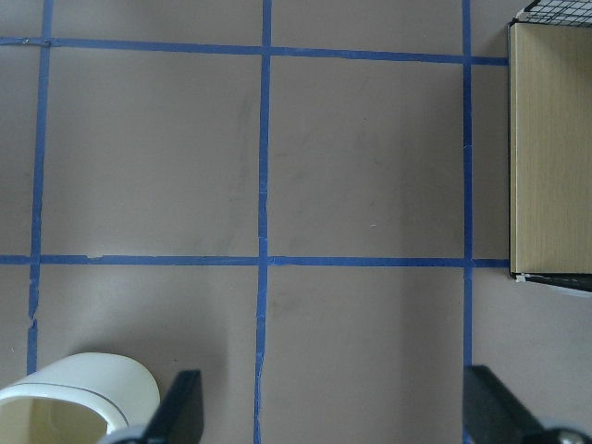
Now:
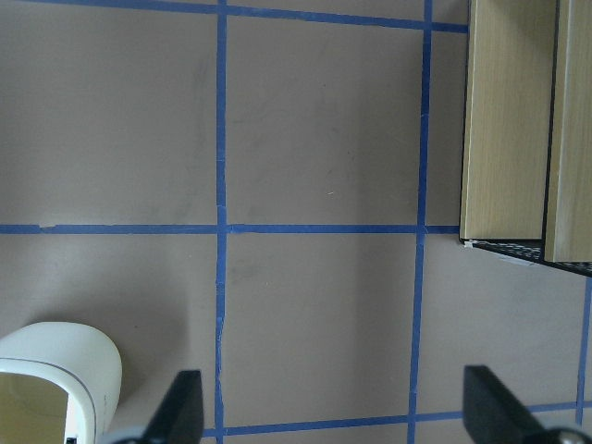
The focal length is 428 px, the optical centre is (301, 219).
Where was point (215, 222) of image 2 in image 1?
[256, 254]
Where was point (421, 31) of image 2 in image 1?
[460, 66]
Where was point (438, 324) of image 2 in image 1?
[491, 365]
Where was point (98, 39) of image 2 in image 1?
[151, 80]
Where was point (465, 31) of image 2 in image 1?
[506, 64]
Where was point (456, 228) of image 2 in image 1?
[506, 261]
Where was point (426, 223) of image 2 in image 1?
[474, 256]
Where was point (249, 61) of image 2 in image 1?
[291, 97]
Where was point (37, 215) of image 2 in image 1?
[86, 245]
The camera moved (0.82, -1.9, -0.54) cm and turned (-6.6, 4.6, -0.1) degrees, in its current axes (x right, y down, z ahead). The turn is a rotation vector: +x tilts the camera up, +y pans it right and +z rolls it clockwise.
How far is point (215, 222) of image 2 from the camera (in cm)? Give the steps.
Same point in image 1: (256, 254)
Lens distortion: small
With the camera's turn undone = (256, 254) rotated by (6.6, -4.6, 0.1) degrees = (221, 205)
Disparity in y = 205 - 222 = -17 px
Pixels from centre = 205 - 219 = -14 px
Depth = (focal length * move down - pixels from centre * move ahead) / disparity = (428 * (-1.9) - (-14) * (-0.54)) / (-17) = (-813.2 - 7.56) / (-17) = -820.76 / (-17) = 48.3 cm
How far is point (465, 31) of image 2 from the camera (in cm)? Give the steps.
Same point in image 1: (506, 64)
Lens distortion: small
With the camera's turn undone = (506, 64) rotated by (6.6, -4.6, 0.1) degrees = (474, 13)
Disparity in y = 13 - 31 = -18 px
Pixels from centre = 13 - 219 = -206 px
Depth = (focal length * move down - pixels from centre * move ahead) / disparity = (428 * (-1.9) - (-206) * (-0.54)) / (-18) = (-813.2 - 111.24) / (-18) = -924.44 / (-18) = 51.4 cm
